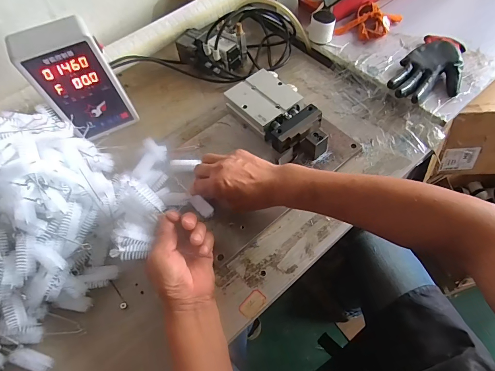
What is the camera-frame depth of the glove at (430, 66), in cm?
60.0
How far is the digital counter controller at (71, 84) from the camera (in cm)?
50.8
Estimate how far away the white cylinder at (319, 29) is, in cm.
65.3
